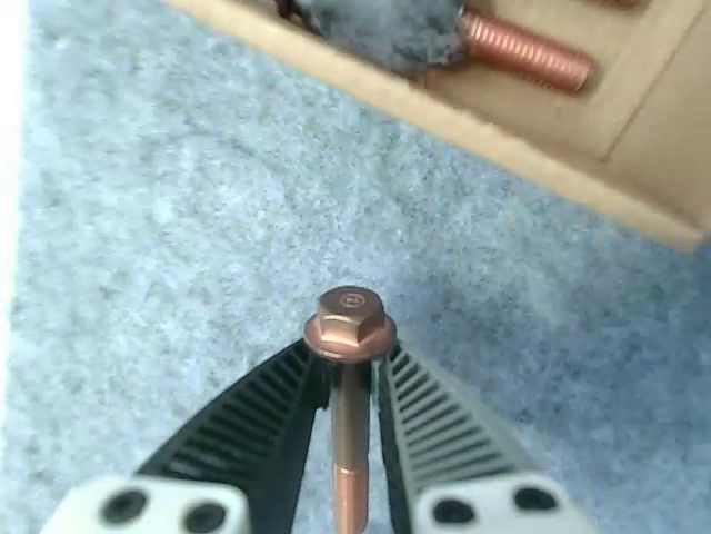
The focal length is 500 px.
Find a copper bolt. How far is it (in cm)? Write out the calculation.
Position in the image: (492, 39)
Edge pixels: (458, 26), (587, 76)
Apparent size = sqrt((587 - 458)^2 + (76 - 26)^2) = 138 px
True size ≈ 3.0 cm
Depth = focal length * true size / apparent size = 500 * 3.0 / 138 = 10.9 cm
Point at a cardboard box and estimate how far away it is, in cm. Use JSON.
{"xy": [623, 147], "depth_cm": 12.0}
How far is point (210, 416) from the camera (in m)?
0.094
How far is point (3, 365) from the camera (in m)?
0.174
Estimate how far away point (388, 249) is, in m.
0.141
